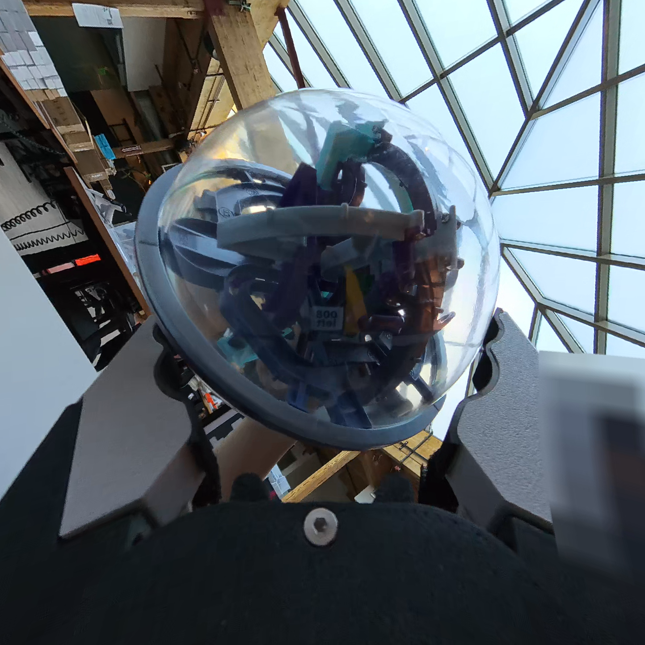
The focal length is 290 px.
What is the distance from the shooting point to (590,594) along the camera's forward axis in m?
0.044

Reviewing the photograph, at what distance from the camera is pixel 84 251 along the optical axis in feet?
4.697

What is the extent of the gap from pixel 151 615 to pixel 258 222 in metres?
0.090

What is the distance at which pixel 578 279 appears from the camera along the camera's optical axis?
3.733 meters

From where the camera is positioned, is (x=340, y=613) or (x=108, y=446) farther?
(x=108, y=446)

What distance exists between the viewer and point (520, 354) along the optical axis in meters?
0.092

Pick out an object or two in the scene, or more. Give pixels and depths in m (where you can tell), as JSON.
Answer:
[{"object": "clear plastic maze ball", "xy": [317, 269]}, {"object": "glass roof", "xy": [546, 108]}, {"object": "small shiny steel ball", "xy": [256, 206], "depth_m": 0.101}]

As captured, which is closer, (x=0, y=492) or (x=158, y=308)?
(x=158, y=308)

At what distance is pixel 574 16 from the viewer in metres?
2.700

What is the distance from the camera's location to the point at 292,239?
0.307 feet

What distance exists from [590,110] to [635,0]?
0.772m

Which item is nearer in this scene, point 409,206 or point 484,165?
point 409,206

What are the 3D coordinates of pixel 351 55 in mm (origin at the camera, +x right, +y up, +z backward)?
(438, 3943, -4297)

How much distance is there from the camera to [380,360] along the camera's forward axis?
100mm

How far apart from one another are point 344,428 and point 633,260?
437.2 cm

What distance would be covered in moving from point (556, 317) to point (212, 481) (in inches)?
215.74

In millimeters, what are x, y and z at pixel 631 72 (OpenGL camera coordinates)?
(2630, 2131, -2410)

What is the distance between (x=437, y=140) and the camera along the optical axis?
117mm
